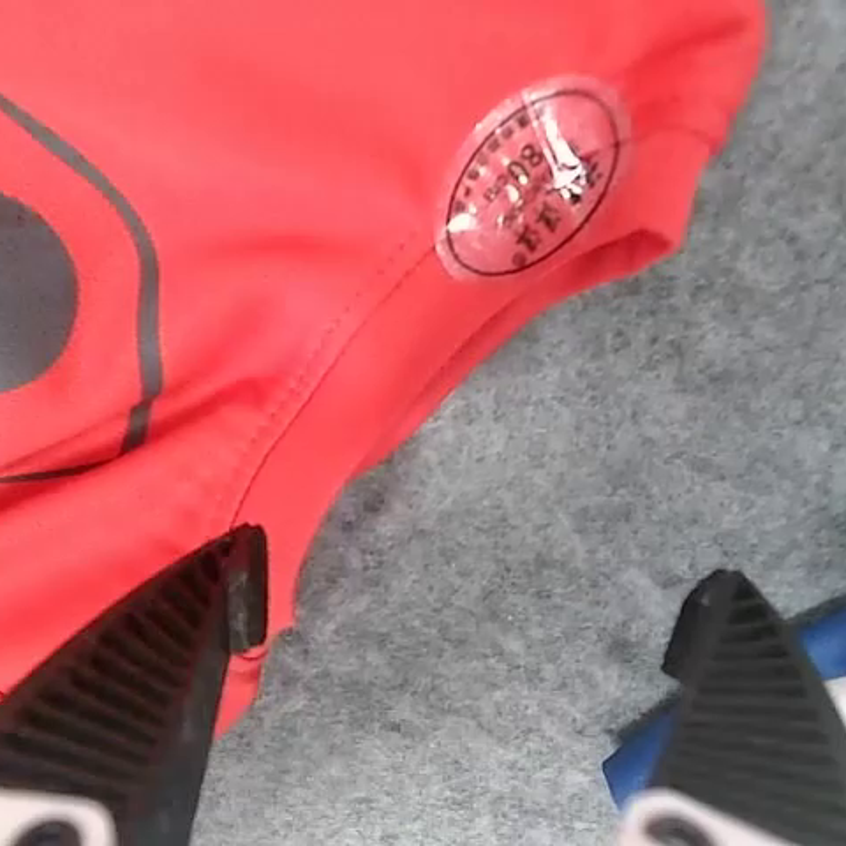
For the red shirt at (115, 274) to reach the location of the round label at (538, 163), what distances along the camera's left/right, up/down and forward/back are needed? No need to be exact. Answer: Right by 7 cm; up by 2 cm; back by 1 cm.
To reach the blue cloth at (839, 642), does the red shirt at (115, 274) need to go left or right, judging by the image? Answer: Right.
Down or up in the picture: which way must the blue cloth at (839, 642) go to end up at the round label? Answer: Up.
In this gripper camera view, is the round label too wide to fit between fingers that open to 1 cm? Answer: Yes.
